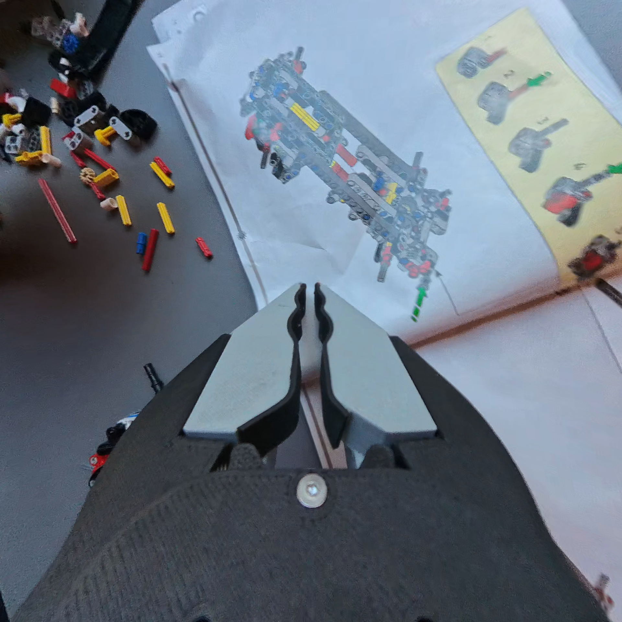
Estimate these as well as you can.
Give the depth of point (21, 384) relative to the camera. A rough figure will do.
Answer:
0.23 meters, roughly.
In this picture, how far from the camera is point (525, 198)? A rough figure will do.
Answer:
Close to 0.13 meters.
is point (0, 599) further away than 0.47 meters from cam
Yes or no?
Answer:
no
Report the depth value at point (512, 244). A rough figure will do.
Answer:
It's roughly 0.13 meters from the lens.
Tell me the distance between the camera and point (545, 44). A rough figure will do.
Answer:
Close to 0.13 meters.
What's the distance from my viewpoint to point (228, 195)? A rough figure will do.
Answer:
0.18 meters from the camera.
